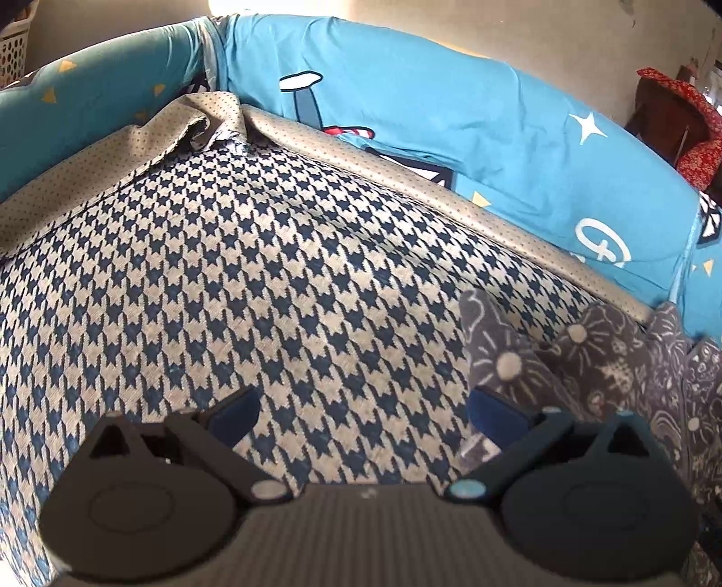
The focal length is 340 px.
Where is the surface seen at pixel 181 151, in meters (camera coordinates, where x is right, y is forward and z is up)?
(-0.222, 0.322, 0.188)

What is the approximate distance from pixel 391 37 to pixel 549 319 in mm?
349

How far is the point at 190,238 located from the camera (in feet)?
0.804

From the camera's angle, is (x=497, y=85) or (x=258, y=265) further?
(x=497, y=85)

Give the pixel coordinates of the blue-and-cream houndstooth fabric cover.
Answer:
(253, 280)

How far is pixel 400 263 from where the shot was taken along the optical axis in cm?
26.4

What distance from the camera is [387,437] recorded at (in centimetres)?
19.1

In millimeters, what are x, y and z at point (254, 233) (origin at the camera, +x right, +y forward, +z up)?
(-94, 261, 63)

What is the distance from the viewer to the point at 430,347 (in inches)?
9.26

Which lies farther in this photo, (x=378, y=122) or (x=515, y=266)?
(x=378, y=122)

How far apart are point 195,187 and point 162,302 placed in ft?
0.451

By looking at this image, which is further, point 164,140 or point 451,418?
point 164,140

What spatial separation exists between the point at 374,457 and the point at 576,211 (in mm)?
319

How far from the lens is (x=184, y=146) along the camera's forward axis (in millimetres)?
323

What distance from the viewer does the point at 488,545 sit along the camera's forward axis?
0.146 ft

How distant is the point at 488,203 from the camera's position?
0.326 metres

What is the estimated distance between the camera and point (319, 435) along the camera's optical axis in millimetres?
184

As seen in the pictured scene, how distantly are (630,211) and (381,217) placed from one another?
11.04 inches
